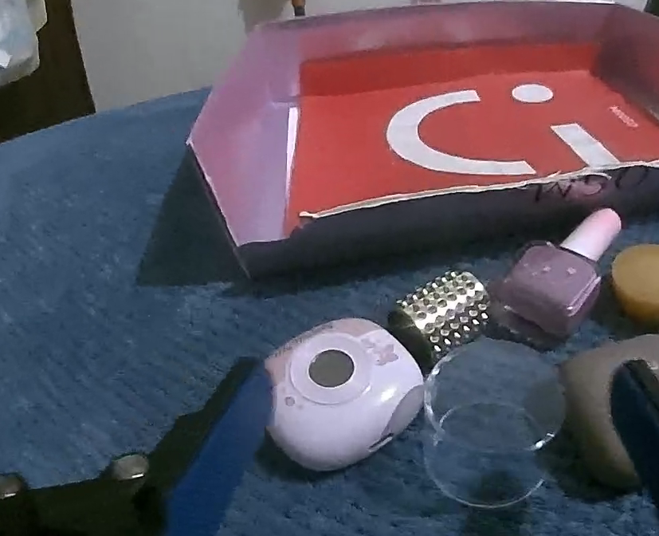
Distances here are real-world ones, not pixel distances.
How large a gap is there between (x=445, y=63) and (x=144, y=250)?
0.873ft

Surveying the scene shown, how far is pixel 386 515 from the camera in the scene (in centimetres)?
13.0

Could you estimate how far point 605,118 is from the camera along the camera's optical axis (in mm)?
295

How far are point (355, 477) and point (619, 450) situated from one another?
0.256 ft

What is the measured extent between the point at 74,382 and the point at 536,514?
181mm

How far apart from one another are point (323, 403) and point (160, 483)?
0.07 m

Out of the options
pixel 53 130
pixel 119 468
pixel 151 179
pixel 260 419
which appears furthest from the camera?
pixel 53 130

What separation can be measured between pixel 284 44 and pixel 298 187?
0.15 m

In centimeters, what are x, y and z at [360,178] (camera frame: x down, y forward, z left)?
(-5.0, 27.3, -1.7)

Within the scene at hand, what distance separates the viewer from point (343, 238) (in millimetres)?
197

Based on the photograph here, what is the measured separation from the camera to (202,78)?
1360 mm

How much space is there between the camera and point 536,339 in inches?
6.54

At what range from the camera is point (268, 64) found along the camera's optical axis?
36.6 centimetres

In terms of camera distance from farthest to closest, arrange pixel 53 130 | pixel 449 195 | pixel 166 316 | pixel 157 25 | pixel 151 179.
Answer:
pixel 157 25, pixel 53 130, pixel 151 179, pixel 166 316, pixel 449 195

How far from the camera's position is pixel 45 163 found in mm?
383

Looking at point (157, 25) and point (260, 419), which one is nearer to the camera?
point (260, 419)

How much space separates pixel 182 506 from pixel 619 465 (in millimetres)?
111

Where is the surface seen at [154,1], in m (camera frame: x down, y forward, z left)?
(-0.728, 1.202, 0.539)

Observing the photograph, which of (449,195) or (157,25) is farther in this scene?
(157,25)

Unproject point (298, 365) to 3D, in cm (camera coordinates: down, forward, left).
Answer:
(3.0, 14.9, 1.0)

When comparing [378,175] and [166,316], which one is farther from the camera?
[378,175]

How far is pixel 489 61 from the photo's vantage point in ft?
1.18

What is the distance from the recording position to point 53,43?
43.16 inches
